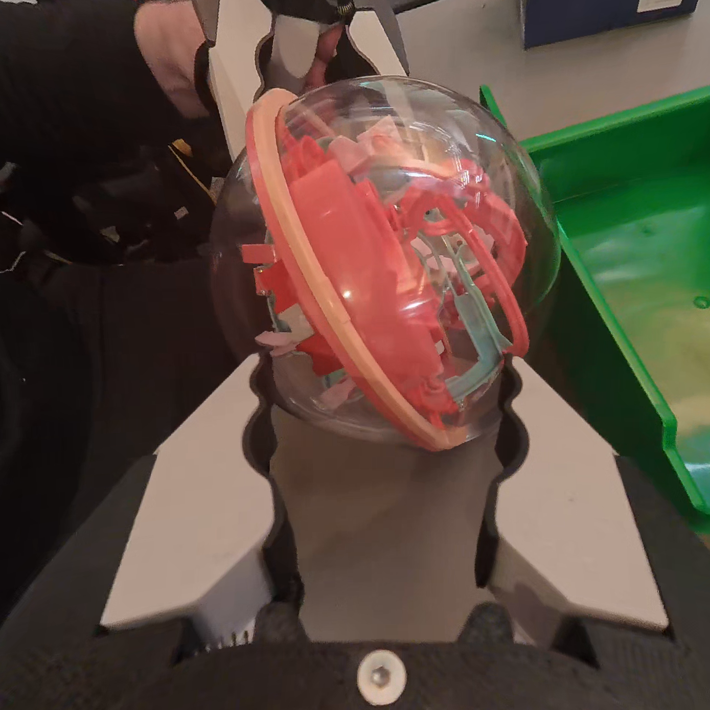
How much distance separates the camera from the spot at (184, 199)?
108.4 centimeters

From the camera's viewpoint, is the spot at (140, 359) closer in than the spot at (613, 461)? (yes/no)
no

distance camera the spot at (683, 52)
40.3 centimeters

Work out whether the spot at (38, 48) or the spot at (632, 402) is the more distant one.
the spot at (38, 48)

Quick one: depth of the spot at (27, 454)?
30.2 centimeters

